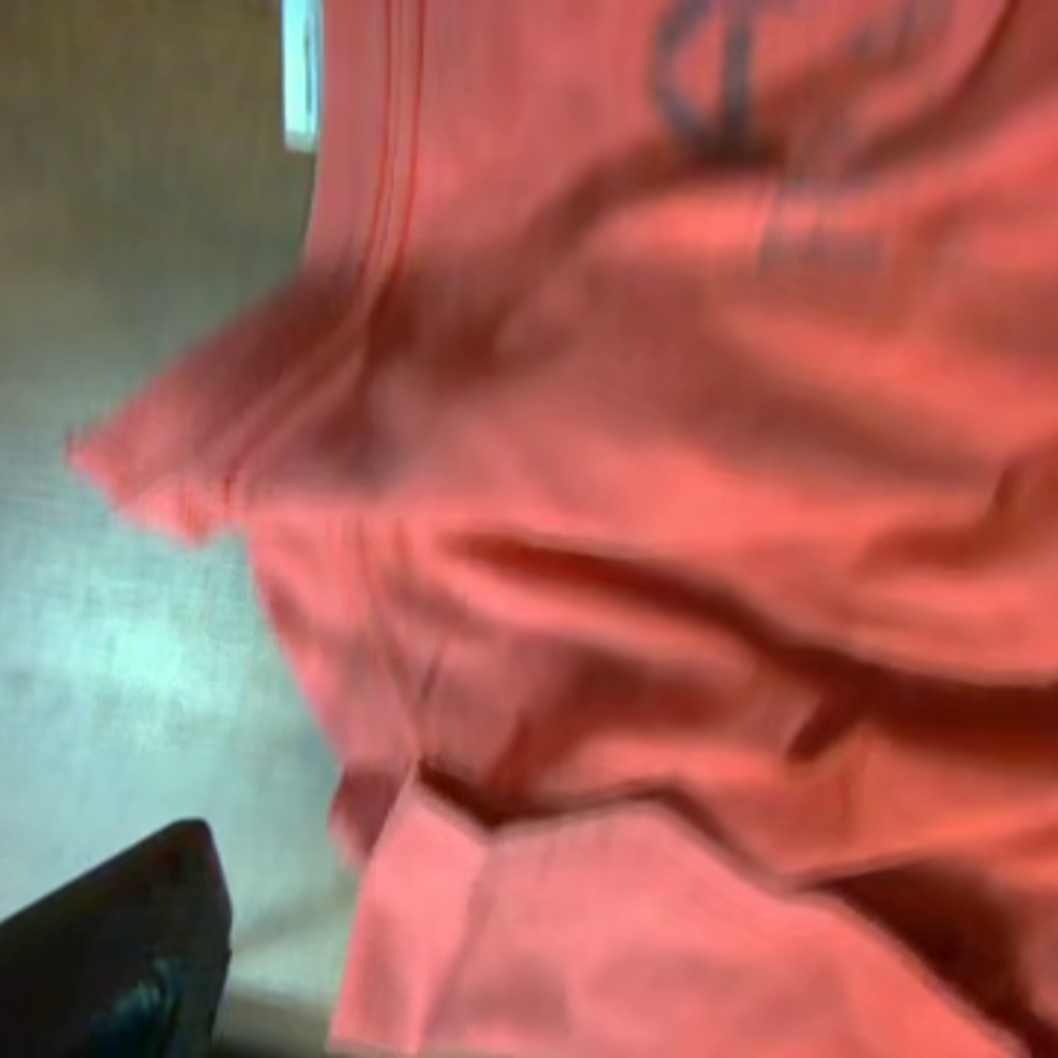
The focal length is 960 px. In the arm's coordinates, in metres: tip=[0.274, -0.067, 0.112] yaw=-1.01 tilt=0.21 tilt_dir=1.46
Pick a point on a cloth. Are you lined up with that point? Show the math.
Cloth: pixel (880, 439)
Where the gripper would land: (747, 510)
Error right in the image ≈ 0.026 m
Error up in the image ≈ 0.018 m
Image right, in the arm's axes = (cos(yaw), sin(yaw)) = (cos(-1.01), sin(-1.01)) = (0.532, -0.847)
Image up, in the arm's axes = (-sin(yaw), cos(yaw)) = (0.847, 0.532)
Move = error right × image right + error up × image up = 0.026 × (0.532, -0.847) + 0.018 × (0.847, 0.532) = (0.029, -0.012) m
Goal = tip + move = (0.274, -0.067) + (0.029, -0.012) = (0.303, -0.079) m
Length of the move = √(0.029² + (-0.012)²) = 0.031 m
Lined up (within 0.02 m)? 0.031 ≥ 0.02, so no
